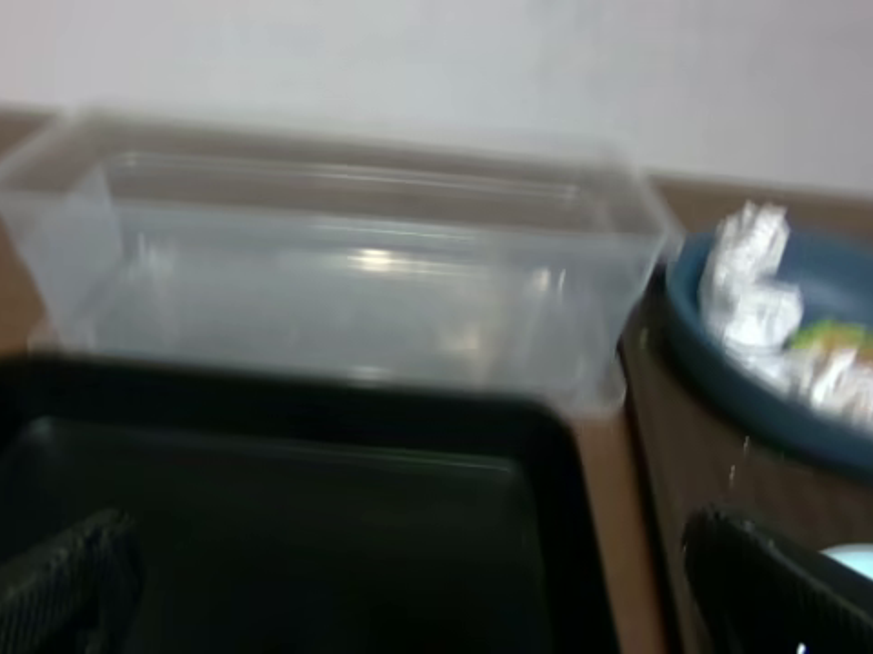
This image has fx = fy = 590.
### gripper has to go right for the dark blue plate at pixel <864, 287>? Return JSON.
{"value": true}

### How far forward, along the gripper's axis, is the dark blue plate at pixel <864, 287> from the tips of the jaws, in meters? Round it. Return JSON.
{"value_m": 0.30}

